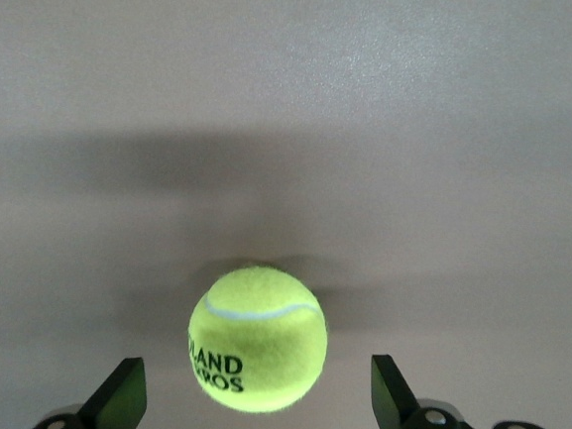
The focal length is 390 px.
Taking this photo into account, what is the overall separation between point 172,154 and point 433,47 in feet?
0.447

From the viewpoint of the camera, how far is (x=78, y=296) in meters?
0.216

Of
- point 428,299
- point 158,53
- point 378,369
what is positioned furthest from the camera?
point 428,299

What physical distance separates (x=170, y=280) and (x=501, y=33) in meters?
0.208

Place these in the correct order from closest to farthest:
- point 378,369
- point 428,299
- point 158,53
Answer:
point 378,369
point 158,53
point 428,299

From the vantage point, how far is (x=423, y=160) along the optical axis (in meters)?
0.196

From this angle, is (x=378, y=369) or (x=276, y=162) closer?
(x=378, y=369)

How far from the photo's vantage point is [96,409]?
11.2cm

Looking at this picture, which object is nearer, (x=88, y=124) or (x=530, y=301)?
(x=88, y=124)

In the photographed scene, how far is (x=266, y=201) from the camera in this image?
0.201m

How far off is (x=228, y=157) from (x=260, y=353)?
0.096m

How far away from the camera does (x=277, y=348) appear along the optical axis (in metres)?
0.163

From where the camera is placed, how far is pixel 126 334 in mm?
222

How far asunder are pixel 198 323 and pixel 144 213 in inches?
2.66

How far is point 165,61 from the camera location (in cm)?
18.3

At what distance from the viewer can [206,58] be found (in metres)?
0.182

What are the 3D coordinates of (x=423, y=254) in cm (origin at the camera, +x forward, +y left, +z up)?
(20.9, -7.5, -2.2)

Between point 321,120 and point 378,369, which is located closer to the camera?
point 378,369

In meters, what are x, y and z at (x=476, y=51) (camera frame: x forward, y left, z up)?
(0.182, -0.090, 0.077)

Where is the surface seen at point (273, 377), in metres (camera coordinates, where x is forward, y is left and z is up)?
(0.162, 0.006, -0.070)

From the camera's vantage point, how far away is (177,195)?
0.657 ft

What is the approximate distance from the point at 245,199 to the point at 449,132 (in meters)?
0.108

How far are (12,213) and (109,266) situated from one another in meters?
0.057
